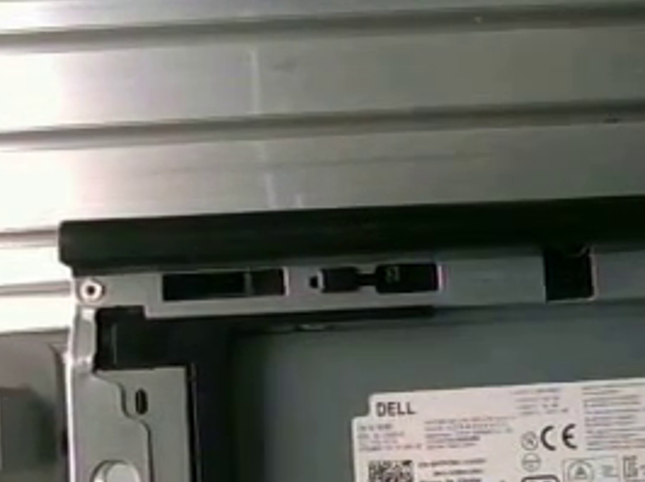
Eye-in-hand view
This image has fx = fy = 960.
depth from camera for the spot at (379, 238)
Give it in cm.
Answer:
Around 21.0 cm
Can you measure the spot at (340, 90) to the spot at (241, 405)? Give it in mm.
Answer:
Around 203 mm
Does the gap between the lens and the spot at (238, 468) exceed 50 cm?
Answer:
No
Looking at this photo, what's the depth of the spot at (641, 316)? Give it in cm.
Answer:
Around 21.9 cm
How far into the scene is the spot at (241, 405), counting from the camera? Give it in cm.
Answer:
Around 21.4 cm
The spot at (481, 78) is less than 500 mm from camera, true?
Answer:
Yes
